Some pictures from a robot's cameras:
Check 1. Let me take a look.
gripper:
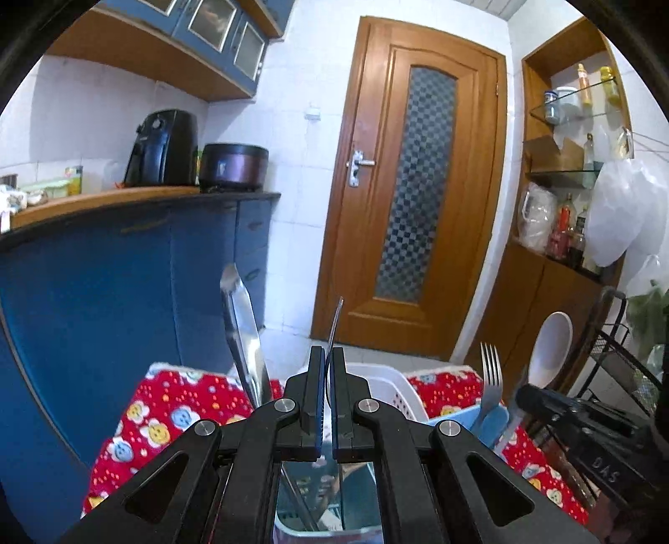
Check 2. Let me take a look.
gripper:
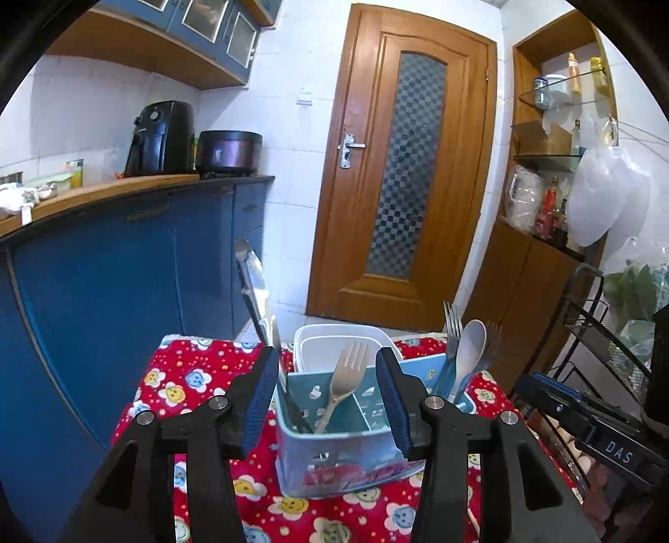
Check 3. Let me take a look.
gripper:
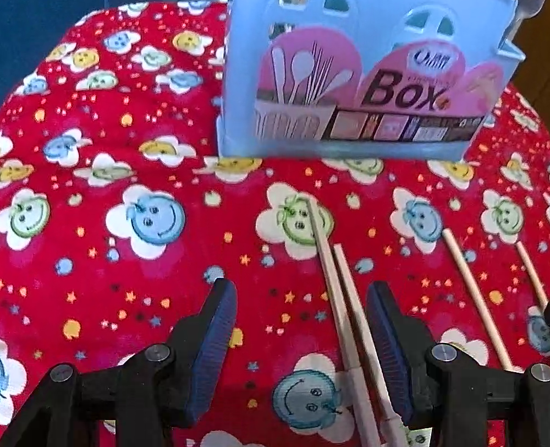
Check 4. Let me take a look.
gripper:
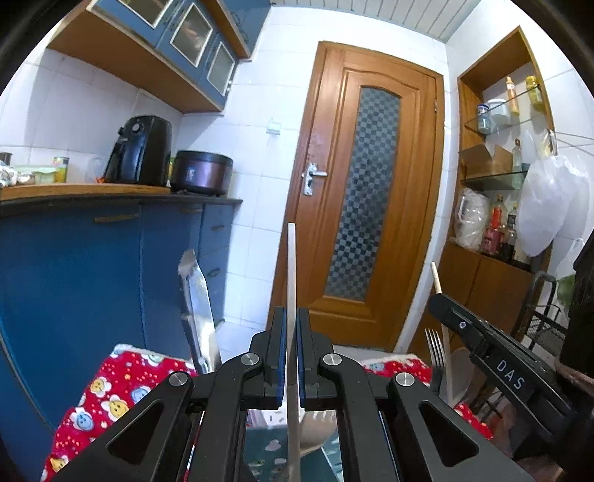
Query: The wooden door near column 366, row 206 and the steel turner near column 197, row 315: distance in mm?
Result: 1223 mm
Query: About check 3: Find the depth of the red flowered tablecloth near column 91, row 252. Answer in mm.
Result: 145 mm
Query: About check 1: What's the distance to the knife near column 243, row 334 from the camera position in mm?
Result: 144 mm
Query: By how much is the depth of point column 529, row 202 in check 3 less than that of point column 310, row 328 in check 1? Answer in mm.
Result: 1290 mm
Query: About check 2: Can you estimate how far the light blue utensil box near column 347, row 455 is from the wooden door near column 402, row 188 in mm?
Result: 1276 mm
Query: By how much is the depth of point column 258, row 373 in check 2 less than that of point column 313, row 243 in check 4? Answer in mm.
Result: 1176 mm
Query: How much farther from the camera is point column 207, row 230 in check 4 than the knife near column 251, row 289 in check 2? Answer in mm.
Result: 775 mm
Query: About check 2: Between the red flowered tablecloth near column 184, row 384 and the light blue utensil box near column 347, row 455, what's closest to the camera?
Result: the light blue utensil box
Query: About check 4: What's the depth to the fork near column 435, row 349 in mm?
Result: 167 mm
